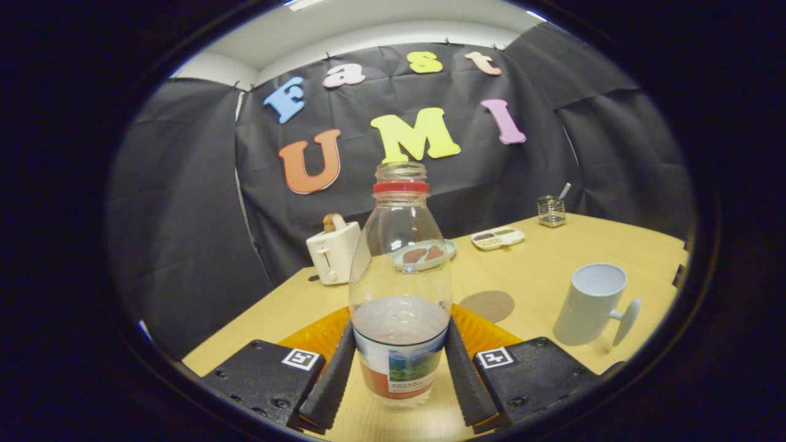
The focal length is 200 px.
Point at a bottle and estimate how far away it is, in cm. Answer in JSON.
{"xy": [400, 271], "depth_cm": 9.2}
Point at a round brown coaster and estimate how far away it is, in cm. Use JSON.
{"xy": [492, 304], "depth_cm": 27.6}
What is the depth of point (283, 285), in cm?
58.3
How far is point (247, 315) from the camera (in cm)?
36.4
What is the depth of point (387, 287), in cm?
9.2
